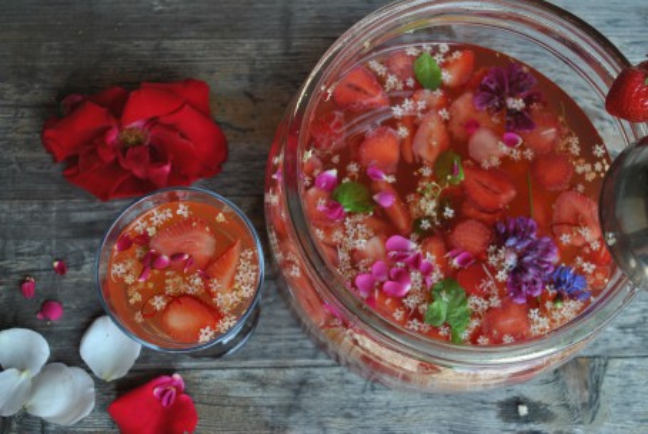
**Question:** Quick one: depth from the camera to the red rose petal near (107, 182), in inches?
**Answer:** 25.5 inches

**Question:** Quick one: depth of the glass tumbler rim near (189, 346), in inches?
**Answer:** 24.2 inches

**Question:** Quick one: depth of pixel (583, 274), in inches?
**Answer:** 23.8 inches

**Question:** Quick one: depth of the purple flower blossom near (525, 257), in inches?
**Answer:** 23.6 inches

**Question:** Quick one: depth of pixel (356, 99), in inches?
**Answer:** 24.6 inches

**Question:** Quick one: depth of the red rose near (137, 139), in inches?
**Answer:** 25.8 inches

